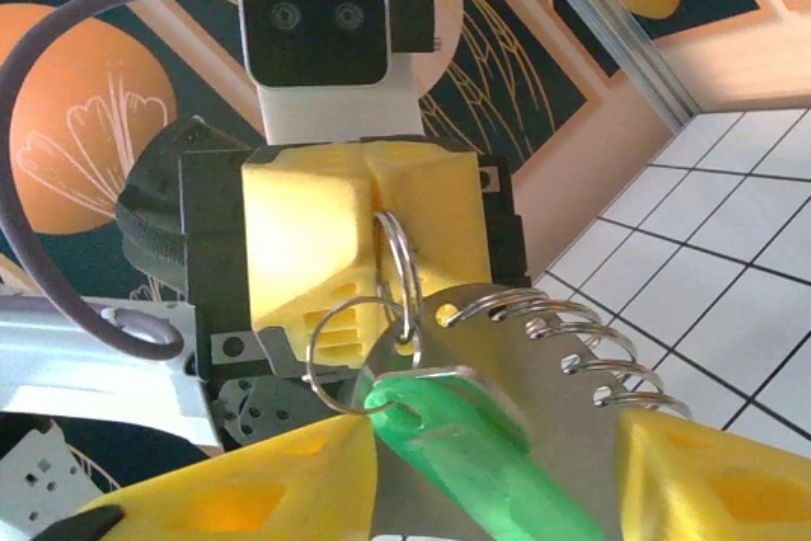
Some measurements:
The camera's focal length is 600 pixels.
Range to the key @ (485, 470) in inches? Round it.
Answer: Close to 4 inches.
